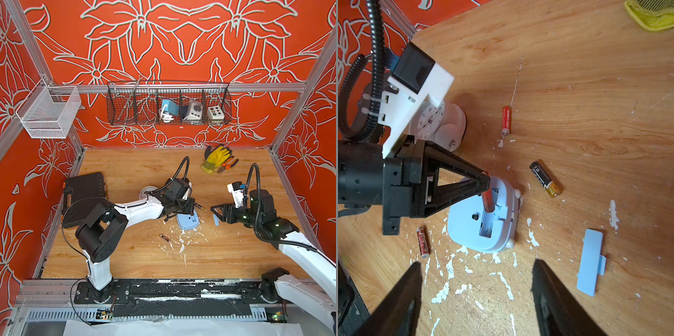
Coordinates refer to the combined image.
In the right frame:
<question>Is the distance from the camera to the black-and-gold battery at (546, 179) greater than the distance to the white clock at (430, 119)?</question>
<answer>No.</answer>
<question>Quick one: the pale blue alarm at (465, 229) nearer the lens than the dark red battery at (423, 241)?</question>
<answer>Yes.</answer>
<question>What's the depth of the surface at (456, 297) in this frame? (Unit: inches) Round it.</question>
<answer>It's about 10 in away.</answer>
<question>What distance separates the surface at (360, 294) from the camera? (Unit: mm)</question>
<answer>The surface at (360, 294) sits about 337 mm away.</answer>
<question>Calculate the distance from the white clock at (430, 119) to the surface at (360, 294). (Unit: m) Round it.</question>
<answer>Roughly 0.35 m in a straight line.</answer>
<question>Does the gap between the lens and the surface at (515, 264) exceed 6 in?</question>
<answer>Yes.</answer>
